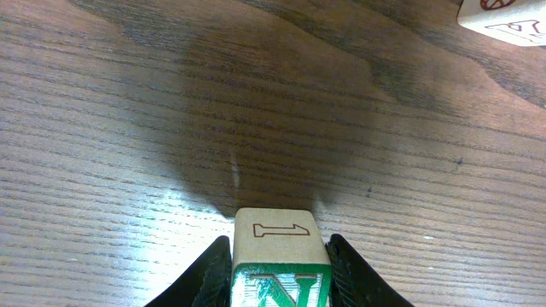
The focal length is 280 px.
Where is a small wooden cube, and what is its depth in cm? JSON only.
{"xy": [281, 278], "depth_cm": 7.6}
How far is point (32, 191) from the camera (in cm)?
9.4
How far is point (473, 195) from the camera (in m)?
0.116
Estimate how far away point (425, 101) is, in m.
0.100
